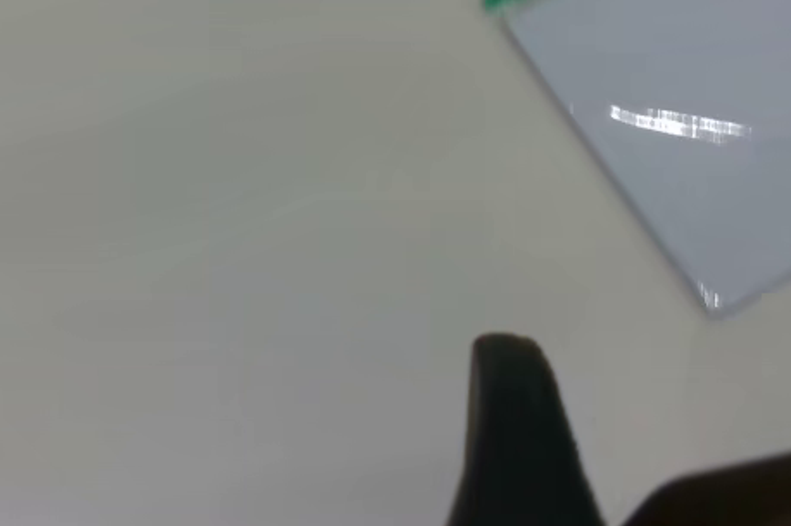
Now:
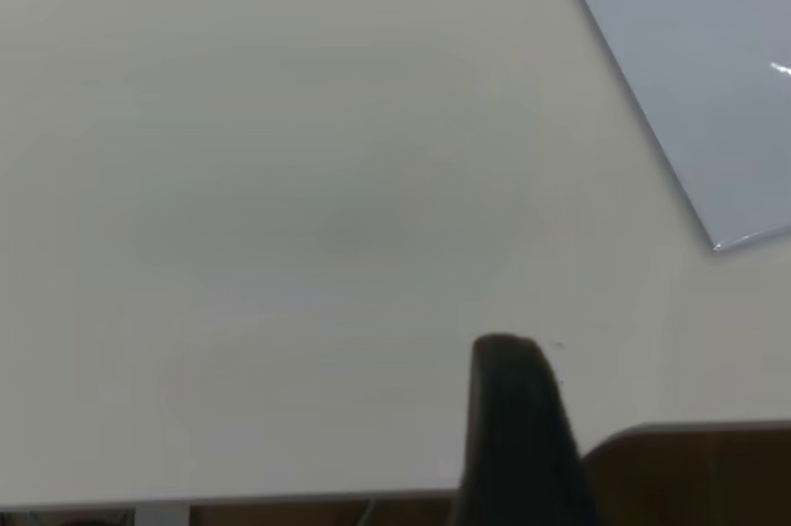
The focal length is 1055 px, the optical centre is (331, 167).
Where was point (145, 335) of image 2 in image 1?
[252, 477]
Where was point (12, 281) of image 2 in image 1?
[132, 451]
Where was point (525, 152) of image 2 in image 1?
[537, 253]
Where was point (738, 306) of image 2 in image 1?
[740, 359]
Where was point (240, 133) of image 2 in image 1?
[293, 281]
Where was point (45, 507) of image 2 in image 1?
out of view
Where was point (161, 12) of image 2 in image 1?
[203, 183]
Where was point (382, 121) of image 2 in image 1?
[410, 247]
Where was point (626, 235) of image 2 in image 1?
[635, 313]
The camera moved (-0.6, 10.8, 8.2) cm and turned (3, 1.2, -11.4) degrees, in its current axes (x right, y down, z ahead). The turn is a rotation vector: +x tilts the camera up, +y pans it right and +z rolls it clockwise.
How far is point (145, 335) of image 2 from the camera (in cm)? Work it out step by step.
In image 1: (252, 477)
Lens distortion: small
Corrected for the turn = (252, 477) rotated by (-3, -1.2, 11.4) degrees = (162, 514)
Parallax in y = 514 - 335 = 179 px
Pixels from centre = 514 - 167 = 347 px
Depth = (focal length × move down - pixels from centre × move ahead) / parallax = (1055 × 10.8 - 347 × 8.2) / 179 = (11394 - 2845.4) / 179 = 8548.6 / 179 = 47.8 cm
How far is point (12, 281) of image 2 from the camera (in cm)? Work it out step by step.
In image 1: (132, 451)
Lens distortion: small
Corrected for the turn = (132, 451) rotated by (-3, -1.2, 11.4) degrees = (47, 464)
Parallax in y = 464 - 281 = 183 px
Pixels from centre = 464 - 167 = 297 px
Depth = (focal length × move down - pixels from centre × move ahead) / parallax = (1055 × 10.8 - 297 × 8.2) / 183 = (11394 - 2435.4) / 183 = 8958.6 / 183 = 49.0 cm
